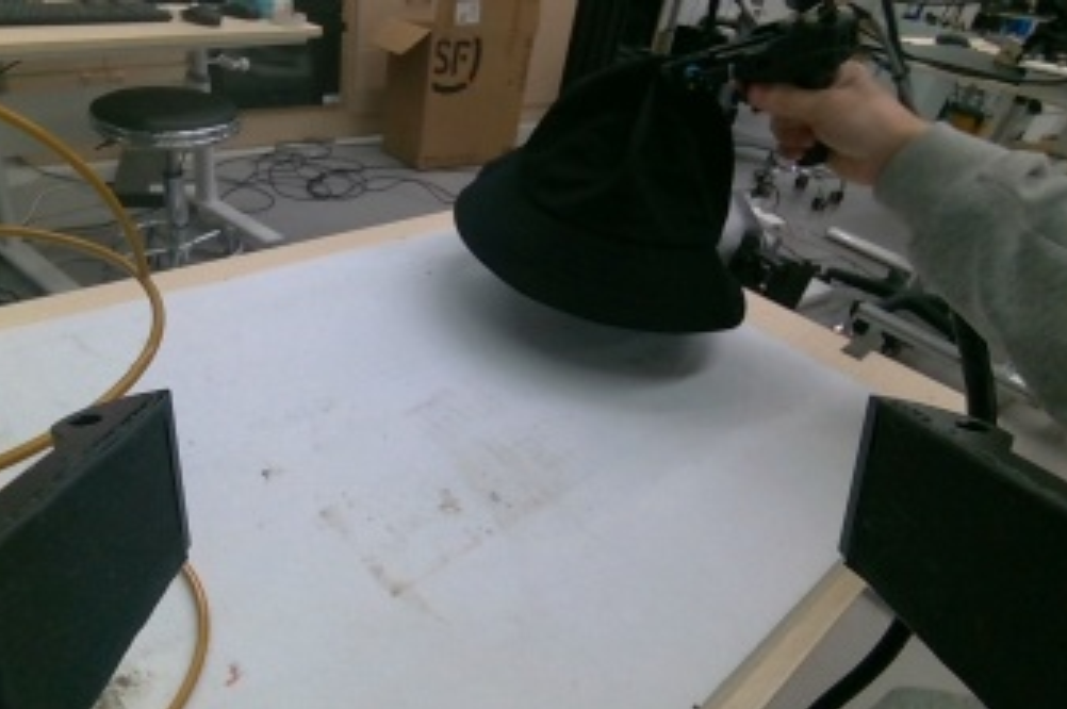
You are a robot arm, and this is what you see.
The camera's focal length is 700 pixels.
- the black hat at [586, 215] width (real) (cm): 24.1
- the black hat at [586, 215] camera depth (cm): 56.7
